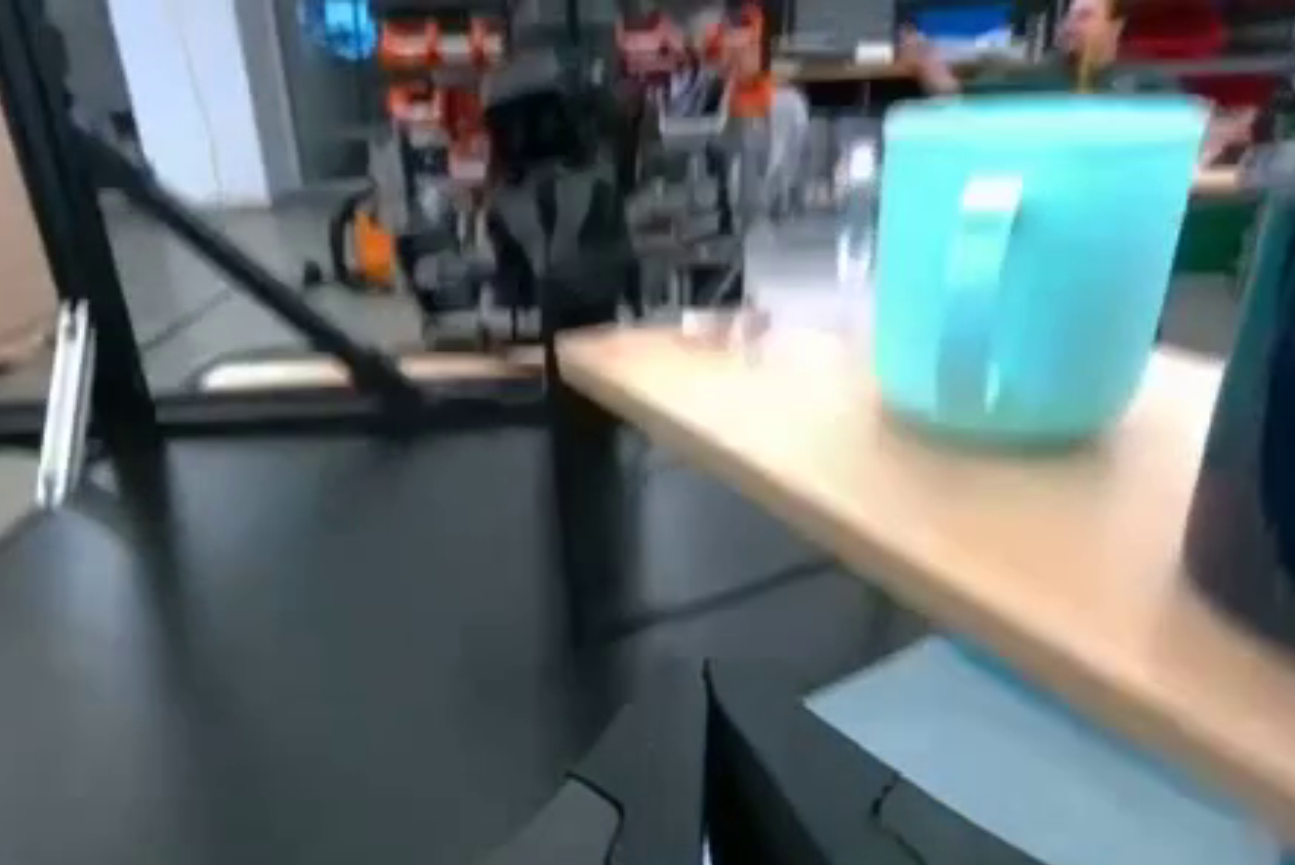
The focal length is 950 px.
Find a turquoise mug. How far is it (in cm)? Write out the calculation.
Location: (1032, 180)
Edge pixels: (879, 255), (1168, 275)
Size in pixels = √((1168 - 879)² + (275 - 255)²) = 290 px
Real size ≈ 7.9 cm
Depth = focal length · real size / size in pixels = 950 · 7.9 / 290 = 25.9 cm
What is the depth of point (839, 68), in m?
3.247
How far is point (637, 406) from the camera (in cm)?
35.2
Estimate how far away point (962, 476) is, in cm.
27.2
